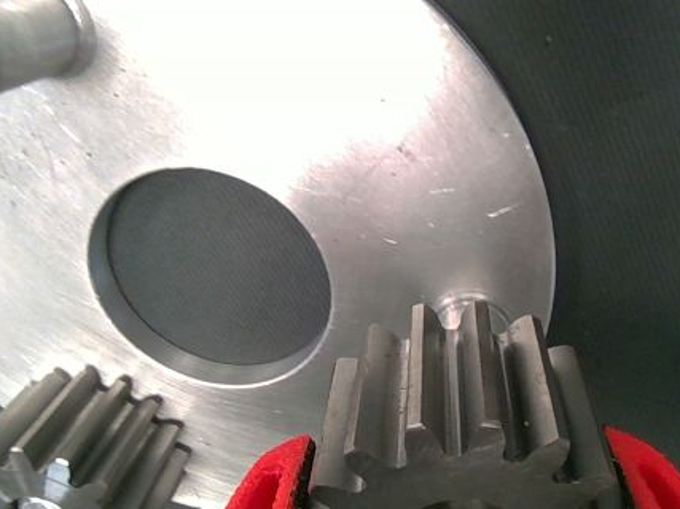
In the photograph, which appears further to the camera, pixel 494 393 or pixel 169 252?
pixel 169 252

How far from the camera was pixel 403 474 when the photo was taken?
74 millimetres

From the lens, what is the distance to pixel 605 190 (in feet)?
0.359

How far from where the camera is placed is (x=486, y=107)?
10.2 cm

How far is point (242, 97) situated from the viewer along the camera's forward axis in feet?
0.356

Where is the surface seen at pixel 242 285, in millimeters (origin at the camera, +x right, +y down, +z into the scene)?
(-20, 7, 131)

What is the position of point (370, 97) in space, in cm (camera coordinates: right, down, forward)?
(0.5, -2.6, 10.5)

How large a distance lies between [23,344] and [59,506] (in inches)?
1.53

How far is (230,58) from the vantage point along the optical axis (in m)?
0.106

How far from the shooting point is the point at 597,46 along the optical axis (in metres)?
0.100

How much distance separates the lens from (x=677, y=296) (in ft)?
0.381

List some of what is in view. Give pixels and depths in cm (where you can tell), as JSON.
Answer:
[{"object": "seated gear", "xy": [67, 476], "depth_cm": 11.8}, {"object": "carrier pin", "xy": [456, 309]}]

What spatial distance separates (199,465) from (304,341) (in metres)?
0.044

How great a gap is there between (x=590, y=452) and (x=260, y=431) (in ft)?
0.280

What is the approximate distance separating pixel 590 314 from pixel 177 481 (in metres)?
0.098

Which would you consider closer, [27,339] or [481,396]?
[481,396]

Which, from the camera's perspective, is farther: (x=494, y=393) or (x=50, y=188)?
(x=50, y=188)

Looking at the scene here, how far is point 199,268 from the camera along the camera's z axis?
131mm
